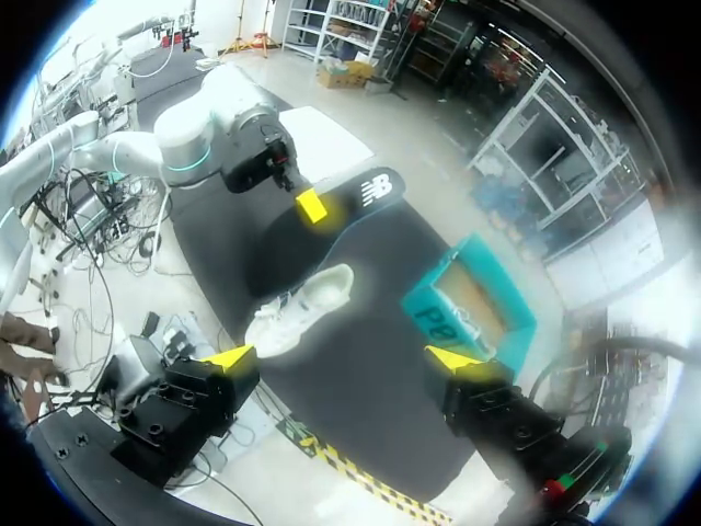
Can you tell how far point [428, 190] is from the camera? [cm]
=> That's 207.8 cm.
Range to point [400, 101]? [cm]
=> Its depth is about 286.7 cm.
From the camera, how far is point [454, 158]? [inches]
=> Depth: 98.2 in.
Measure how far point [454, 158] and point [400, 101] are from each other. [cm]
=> approx 135.1 cm
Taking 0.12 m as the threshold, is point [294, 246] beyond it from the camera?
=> Yep.
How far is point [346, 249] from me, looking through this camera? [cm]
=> 65.6 cm from the camera.
